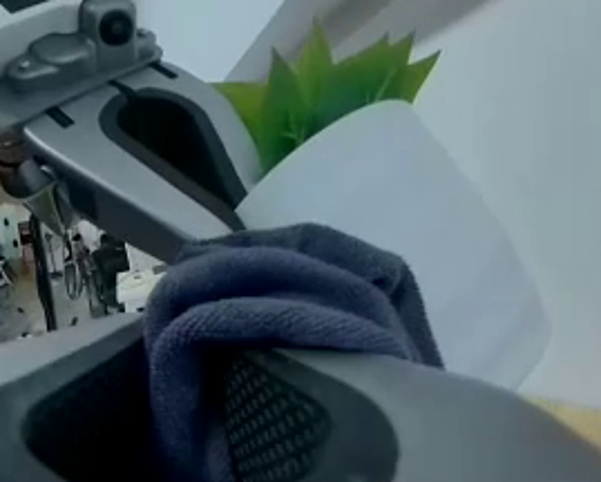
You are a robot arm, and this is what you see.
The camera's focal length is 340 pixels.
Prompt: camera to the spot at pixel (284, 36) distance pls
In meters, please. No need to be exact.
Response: The distance between the lens and the spot at pixel (284, 36) is 0.66 m.

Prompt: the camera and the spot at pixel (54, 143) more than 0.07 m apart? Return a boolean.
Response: true

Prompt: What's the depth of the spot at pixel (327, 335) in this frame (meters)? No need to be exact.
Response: In camera coordinates, the spot at pixel (327, 335) has a depth of 0.09 m.

